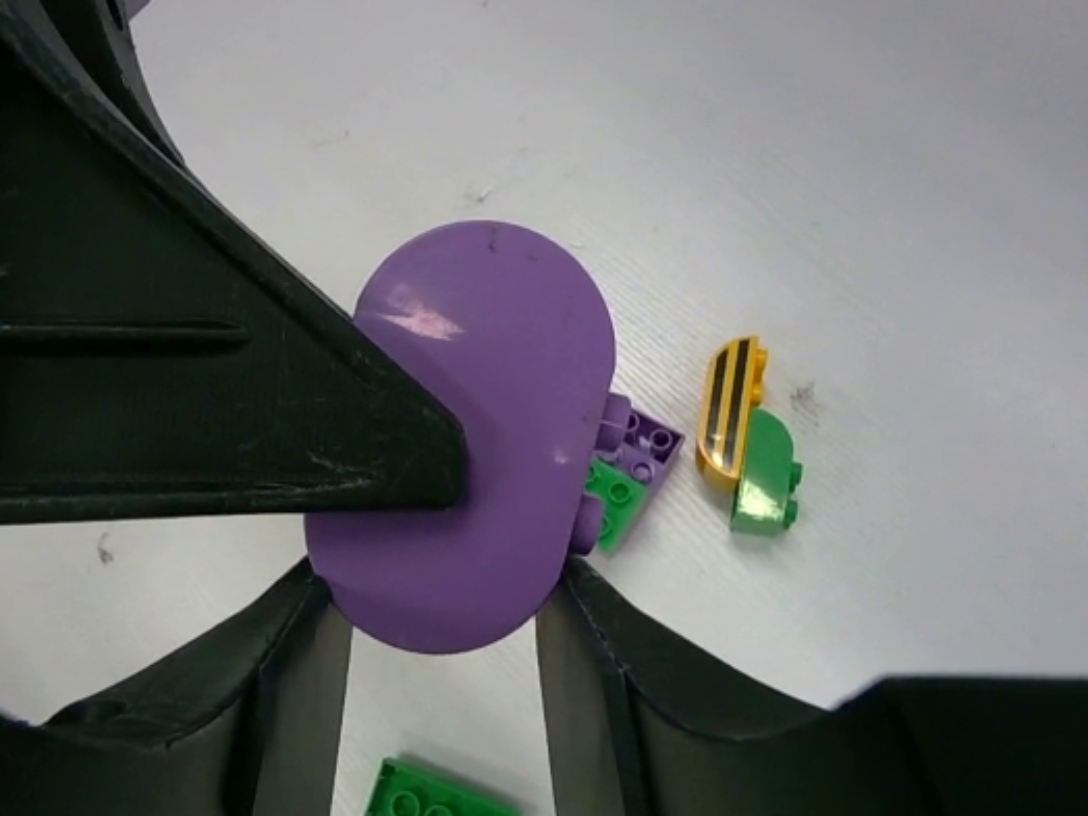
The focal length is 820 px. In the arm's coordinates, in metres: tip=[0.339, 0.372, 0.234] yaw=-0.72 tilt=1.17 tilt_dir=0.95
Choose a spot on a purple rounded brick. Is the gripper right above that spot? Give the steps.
Purple rounded brick: at (482, 308)
Spot straight below the gripper: (441, 559)
Error right in the picture ≈ 0.017 m
Error up in the picture ≈ 0.028 m
Picture right, in the arm's axes = (cos(yaw), sin(yaw)) = (cos(-0.72), sin(-0.72)) = (0.752, -0.659)
Picture up, in the arm's axes = (-sin(yaw), cos(yaw)) = (0.659, 0.752)
Move = error right × picture right + error up × picture up = 0.017 × (0.752, -0.659) + 0.028 × (0.659, 0.752) = (0.031, 0.010) m
New position = tip + move = (0.339, 0.372) + (0.031, 0.010) = (0.370, 0.382) m
Distance to move = √(0.031² + 0.010²) = 0.033 m
Lined up (within 0.02 m)? 0.033 ≥ 0.02, so no
